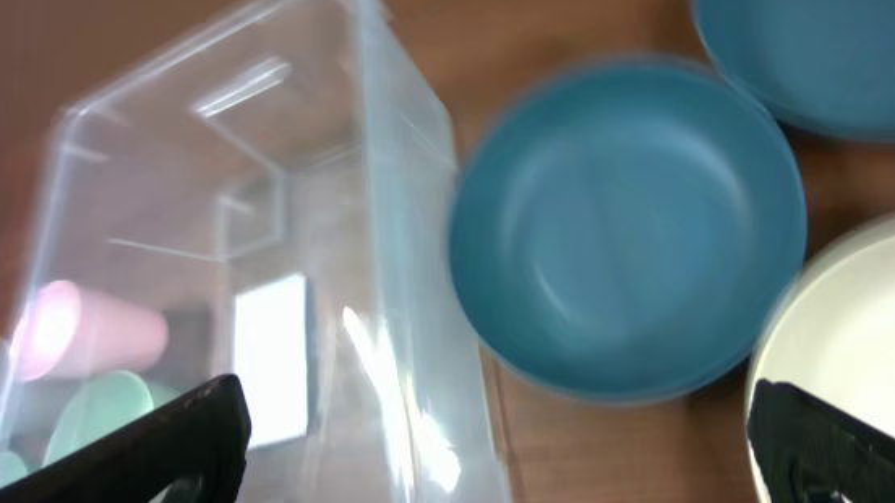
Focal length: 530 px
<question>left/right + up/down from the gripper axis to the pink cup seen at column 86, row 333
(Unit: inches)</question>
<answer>12.1 inches to the left / 6.5 inches down</answer>
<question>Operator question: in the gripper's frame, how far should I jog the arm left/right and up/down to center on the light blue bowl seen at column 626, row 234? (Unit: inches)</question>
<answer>2.8 inches to the right / 3.2 inches down</answer>
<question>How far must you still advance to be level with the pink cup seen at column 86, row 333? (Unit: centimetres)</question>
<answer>approximately 23.0 centimetres</answer>
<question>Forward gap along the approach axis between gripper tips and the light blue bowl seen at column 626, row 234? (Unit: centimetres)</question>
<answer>approximately 22.6 centimetres</answer>
